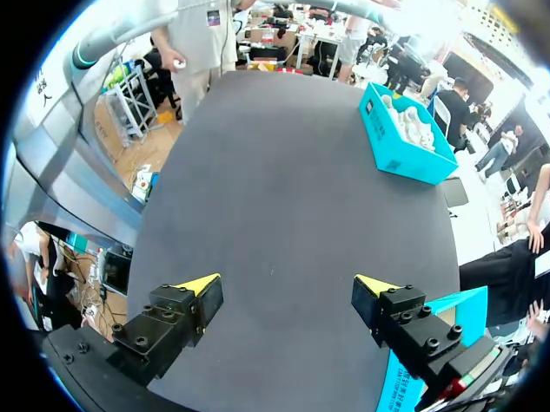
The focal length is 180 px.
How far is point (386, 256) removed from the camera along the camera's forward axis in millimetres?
376

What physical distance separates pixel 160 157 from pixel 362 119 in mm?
1638

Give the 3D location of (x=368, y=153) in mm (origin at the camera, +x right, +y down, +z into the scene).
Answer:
(302, -176, 523)

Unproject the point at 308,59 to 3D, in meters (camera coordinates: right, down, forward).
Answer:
(0.447, -2.176, 2.021)

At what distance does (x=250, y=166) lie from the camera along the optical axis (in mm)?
468

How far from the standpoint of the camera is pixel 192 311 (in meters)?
0.07

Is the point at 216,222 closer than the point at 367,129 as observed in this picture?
Yes

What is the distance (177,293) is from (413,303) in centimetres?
10.9

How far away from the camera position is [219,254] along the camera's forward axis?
0.37m

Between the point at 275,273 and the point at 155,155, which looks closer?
the point at 275,273

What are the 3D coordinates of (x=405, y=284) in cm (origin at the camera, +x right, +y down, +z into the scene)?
(32.6, 19.7, 34.4)

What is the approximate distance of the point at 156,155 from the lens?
56.41 inches

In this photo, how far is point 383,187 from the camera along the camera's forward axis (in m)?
0.47

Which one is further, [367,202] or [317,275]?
[367,202]

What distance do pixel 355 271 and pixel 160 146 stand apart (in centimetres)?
188.9

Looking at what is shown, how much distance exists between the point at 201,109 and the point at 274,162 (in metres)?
0.39

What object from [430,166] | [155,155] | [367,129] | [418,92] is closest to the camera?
[430,166]

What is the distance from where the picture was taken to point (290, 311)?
321 mm

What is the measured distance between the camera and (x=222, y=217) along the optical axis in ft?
1.32

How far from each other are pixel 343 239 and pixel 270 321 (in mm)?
241

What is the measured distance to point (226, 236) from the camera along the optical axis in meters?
0.39

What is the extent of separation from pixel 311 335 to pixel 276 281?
0.455 ft

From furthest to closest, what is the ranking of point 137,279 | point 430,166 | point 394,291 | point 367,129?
point 367,129, point 430,166, point 137,279, point 394,291
